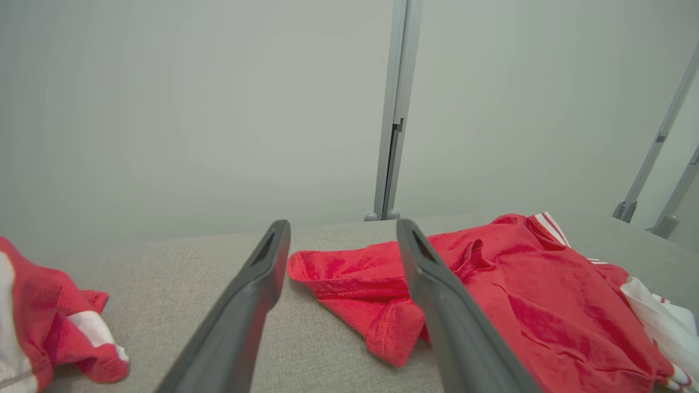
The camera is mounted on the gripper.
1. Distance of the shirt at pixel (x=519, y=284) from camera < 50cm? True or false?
True.
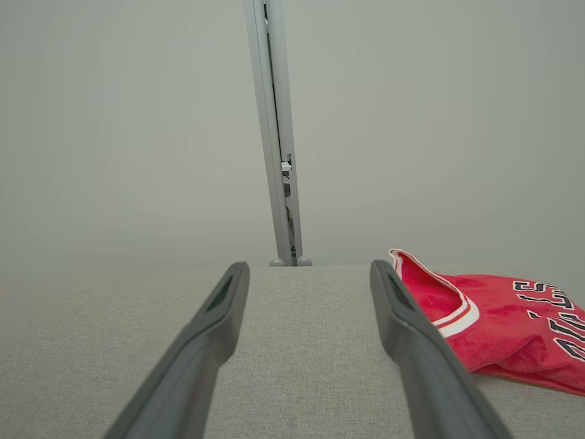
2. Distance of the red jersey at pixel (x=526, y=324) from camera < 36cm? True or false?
True.
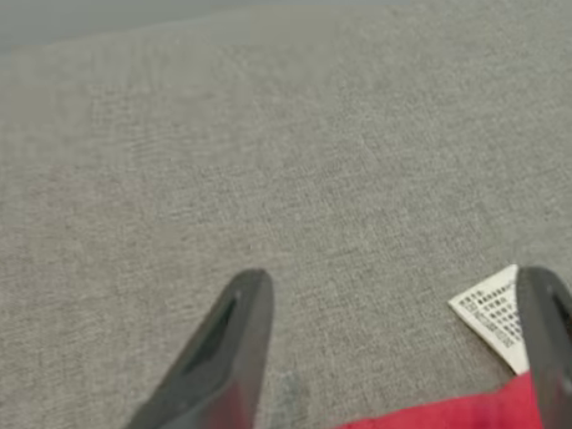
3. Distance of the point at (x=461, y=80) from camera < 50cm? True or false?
True.
